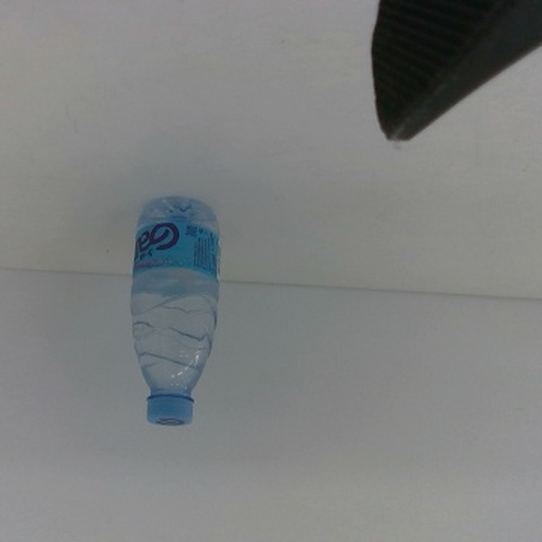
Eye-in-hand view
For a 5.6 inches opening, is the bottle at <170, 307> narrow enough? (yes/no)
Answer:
Yes.
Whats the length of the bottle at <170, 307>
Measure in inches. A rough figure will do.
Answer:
~7 inches.
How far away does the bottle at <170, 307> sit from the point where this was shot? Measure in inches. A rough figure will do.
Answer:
~19 inches.
